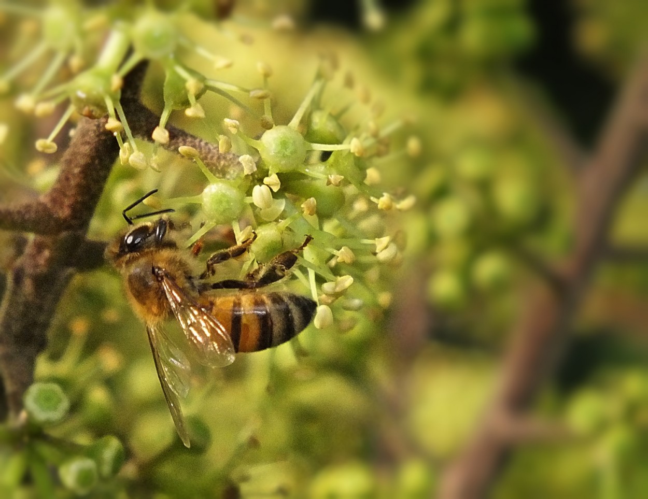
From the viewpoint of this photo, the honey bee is 9.3 cm away.
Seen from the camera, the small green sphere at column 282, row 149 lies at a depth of 8.3 cm.
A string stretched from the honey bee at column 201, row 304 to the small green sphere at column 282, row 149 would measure 1.5 cm.
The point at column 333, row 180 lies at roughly 8.5 cm from the camera.
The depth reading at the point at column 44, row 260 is 8.5 cm.
